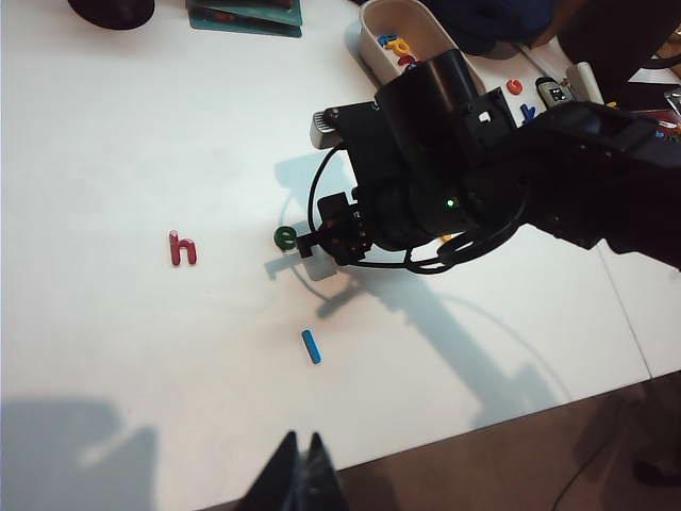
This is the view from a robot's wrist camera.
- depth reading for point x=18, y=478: 336mm
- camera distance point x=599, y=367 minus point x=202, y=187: 93mm
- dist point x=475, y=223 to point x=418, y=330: 212mm
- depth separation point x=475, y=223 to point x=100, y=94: 162mm
